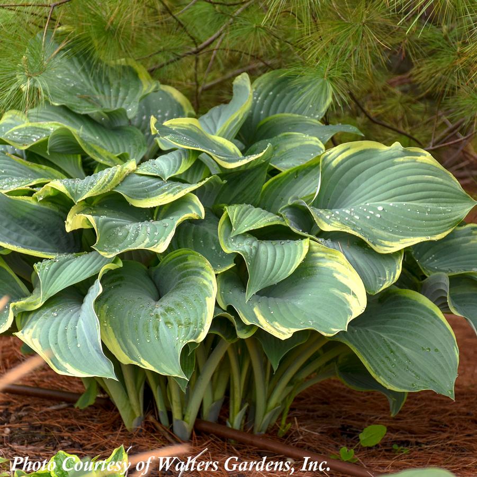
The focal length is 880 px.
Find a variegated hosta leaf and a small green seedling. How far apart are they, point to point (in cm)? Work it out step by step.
Variegated hosta leaf: at (388, 195), depth ~ 141.6 cm
Small green seedling: at (365, 441), depth ~ 146.9 cm
Offset across the image ~ 41.2 cm
Depth offset = 146.9 - 141.6 = 5.3 cm
Total distance = sqrt(offset across the image**2 + depth offset**2) = sqrt(41.2**2 + 5.3**2) = 41.5 cm
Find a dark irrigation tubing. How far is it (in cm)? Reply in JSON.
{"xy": [48, 394], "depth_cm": 161.0}
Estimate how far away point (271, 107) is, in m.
1.722
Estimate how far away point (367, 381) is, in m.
1.513
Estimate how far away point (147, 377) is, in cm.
146.8
